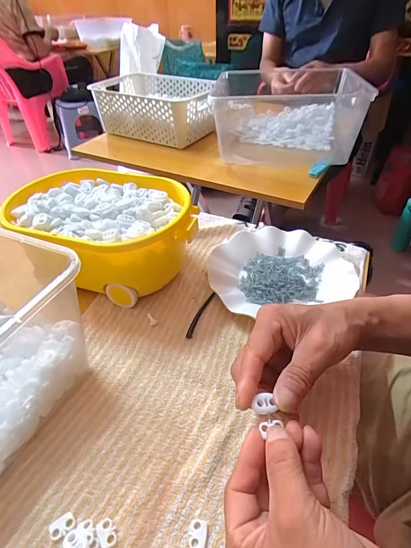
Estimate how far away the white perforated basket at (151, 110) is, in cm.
86.4
